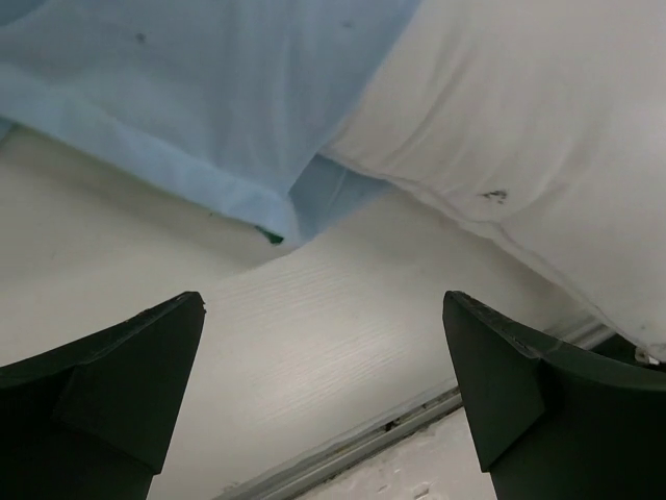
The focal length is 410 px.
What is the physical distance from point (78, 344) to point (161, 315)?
0.083ft

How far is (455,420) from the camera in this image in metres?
0.410

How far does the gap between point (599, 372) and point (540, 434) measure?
0.019 meters

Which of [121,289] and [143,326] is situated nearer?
[143,326]

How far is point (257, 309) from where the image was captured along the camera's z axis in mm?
336

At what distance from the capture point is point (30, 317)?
274 millimetres

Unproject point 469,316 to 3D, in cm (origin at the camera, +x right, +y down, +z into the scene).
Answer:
(4.0, 1.8, 12.1)

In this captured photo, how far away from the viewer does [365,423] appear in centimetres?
37.1

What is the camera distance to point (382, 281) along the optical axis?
0.384 metres

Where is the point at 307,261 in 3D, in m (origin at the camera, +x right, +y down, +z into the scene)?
(-0.025, 0.005, 0.354)

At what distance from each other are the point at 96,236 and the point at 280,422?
0.204 meters

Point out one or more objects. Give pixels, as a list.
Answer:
- pillowcase [207,94]
- pillow [520,115]

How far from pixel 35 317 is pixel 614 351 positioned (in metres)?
0.606

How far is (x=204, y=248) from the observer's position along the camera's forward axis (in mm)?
321

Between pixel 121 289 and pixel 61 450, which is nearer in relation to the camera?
pixel 61 450

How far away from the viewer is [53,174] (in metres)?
0.282

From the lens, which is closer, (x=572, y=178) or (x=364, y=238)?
(x=572, y=178)

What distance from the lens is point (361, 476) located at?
366 mm
